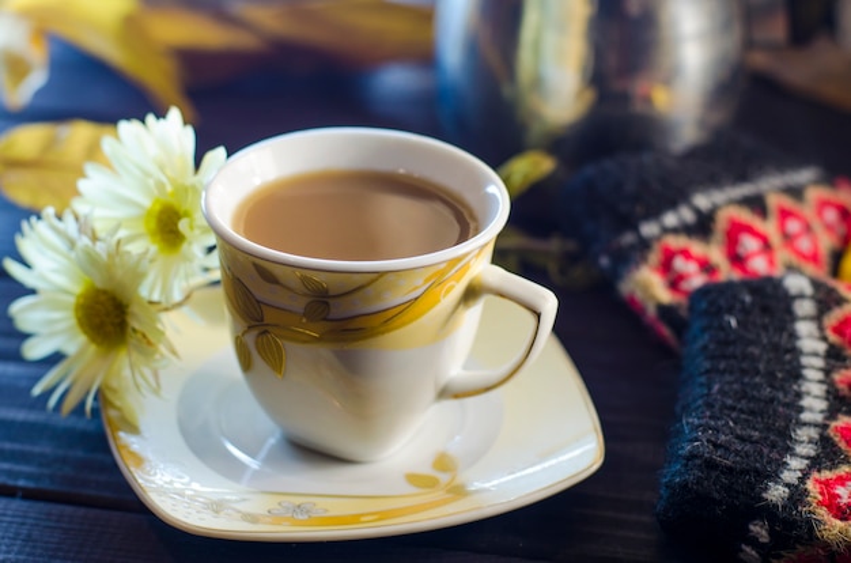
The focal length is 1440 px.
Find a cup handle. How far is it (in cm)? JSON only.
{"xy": [536, 344], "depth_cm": 38.9}
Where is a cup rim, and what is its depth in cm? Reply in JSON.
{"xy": [362, 265], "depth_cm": 36.0}
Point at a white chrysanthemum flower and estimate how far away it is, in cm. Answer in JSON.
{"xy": [157, 201], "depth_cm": 41.6}
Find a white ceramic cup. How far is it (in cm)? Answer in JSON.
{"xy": [363, 310], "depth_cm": 36.8}
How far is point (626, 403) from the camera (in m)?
0.446
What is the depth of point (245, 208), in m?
0.406
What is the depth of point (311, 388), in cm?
38.8
